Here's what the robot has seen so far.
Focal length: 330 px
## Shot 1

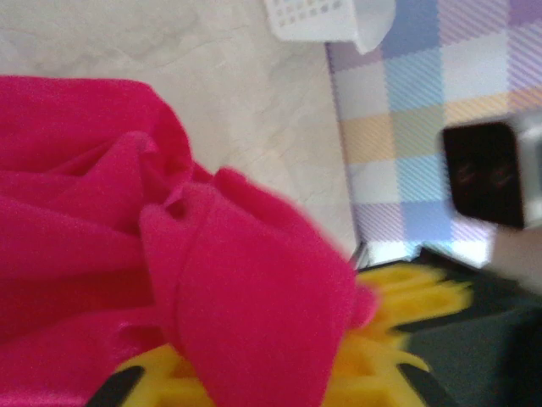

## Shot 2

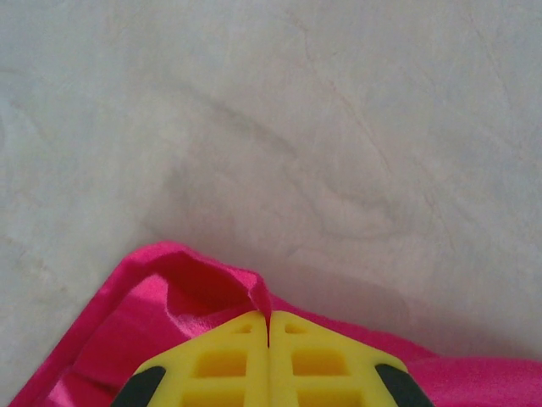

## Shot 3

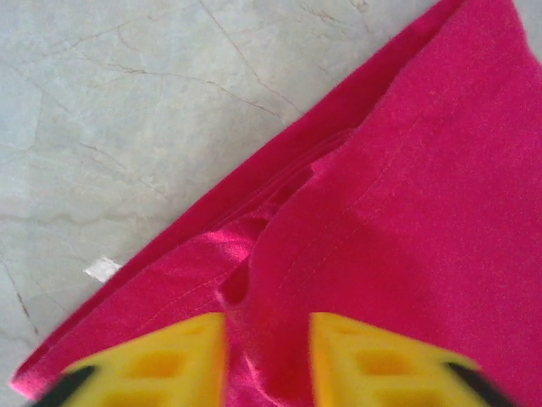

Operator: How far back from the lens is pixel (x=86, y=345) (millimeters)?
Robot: About 113 mm.
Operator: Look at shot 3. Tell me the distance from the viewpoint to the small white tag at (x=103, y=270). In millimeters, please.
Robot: About 120 mm.
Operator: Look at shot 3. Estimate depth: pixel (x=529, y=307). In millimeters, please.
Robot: About 135 mm.
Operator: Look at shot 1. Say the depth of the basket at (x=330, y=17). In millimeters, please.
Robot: About 325 mm.
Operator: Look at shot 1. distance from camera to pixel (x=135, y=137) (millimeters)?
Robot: About 189 mm.
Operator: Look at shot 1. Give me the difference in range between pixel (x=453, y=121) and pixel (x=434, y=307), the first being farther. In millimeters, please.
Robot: About 447 mm.
